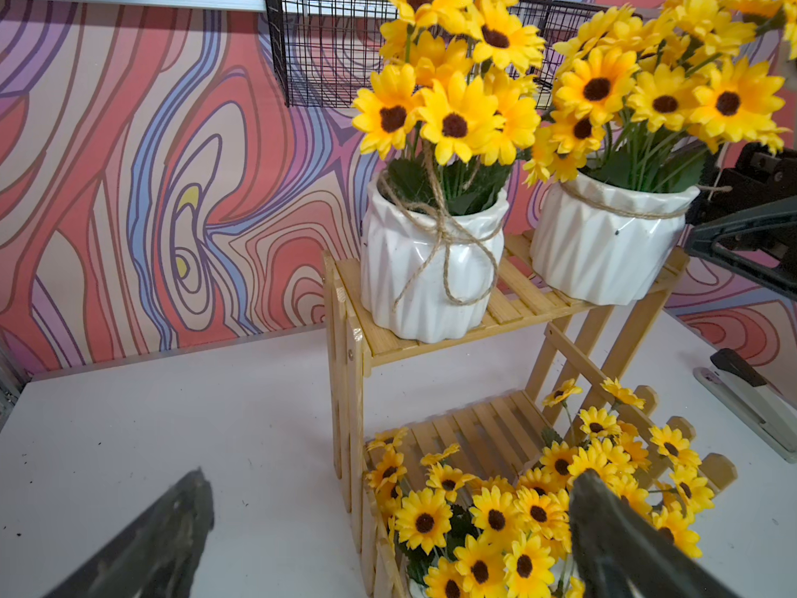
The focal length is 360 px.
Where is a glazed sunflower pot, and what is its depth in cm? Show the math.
Position in the image: (598, 251)
Endpoints: (590, 302), (623, 189)
Apparent size = √((623 - 590)² + (302 - 189)²) = 118 px
Actual size ≈ 7.9 cm
Distance = focal length · actual size / apparent size = 360 · 7.9 / 118 = 24.1 cm
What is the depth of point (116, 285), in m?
0.531
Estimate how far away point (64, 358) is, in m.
0.563
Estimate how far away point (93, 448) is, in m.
0.458
